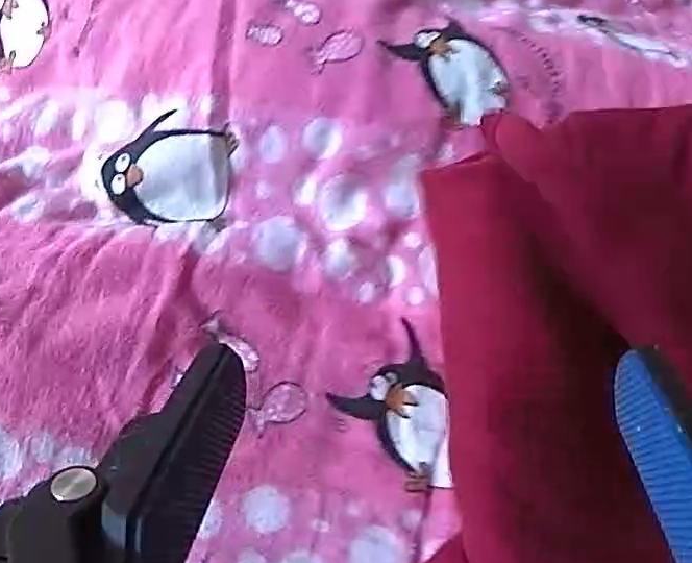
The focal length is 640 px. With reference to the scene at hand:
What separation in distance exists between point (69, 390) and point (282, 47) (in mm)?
138

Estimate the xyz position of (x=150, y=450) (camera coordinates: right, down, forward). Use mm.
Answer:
(-28, 25, 88)

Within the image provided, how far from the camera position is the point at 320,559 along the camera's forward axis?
18.2 centimetres

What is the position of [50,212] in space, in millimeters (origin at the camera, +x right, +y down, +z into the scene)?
(-107, -21, 214)

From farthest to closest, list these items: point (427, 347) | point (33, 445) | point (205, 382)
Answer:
point (427, 347) → point (33, 445) → point (205, 382)

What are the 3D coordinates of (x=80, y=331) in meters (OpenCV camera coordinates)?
(-0.083, 0.018, 0.190)

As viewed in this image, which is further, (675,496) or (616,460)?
(616,460)

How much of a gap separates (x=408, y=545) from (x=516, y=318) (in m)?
0.08

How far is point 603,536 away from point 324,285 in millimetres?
123

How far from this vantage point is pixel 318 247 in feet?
0.74

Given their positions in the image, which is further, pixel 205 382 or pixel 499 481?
pixel 499 481

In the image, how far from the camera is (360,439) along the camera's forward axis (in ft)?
0.66

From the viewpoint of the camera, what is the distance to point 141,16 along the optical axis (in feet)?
0.73

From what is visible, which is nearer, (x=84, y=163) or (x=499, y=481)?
(x=499, y=481)

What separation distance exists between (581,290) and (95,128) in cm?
18.4

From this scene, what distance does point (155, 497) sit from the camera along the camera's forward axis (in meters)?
0.08

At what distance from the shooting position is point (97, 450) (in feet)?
0.58

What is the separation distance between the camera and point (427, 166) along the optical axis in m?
0.23

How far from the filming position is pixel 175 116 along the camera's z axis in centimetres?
22.0

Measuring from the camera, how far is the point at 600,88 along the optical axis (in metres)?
0.24

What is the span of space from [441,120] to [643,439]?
155 millimetres

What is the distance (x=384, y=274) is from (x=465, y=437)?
7.0cm

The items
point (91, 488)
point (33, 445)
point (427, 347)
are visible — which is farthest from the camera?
point (427, 347)
